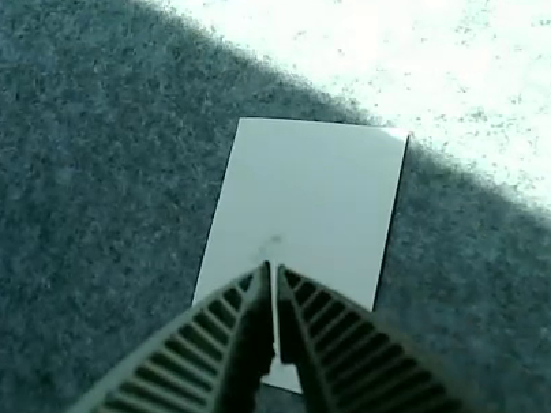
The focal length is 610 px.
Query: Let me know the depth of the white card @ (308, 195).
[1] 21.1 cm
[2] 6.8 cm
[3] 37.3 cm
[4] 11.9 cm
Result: 1
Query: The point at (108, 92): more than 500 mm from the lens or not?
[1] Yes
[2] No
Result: 2
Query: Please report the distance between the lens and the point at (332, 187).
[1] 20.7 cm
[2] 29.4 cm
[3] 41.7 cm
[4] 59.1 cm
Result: 1
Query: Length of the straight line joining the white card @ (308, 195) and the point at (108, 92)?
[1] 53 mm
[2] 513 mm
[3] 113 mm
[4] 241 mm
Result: 3
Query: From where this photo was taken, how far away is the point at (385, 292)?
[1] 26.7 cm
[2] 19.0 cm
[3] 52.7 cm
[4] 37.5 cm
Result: 2
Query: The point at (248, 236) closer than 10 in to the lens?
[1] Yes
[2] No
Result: 1
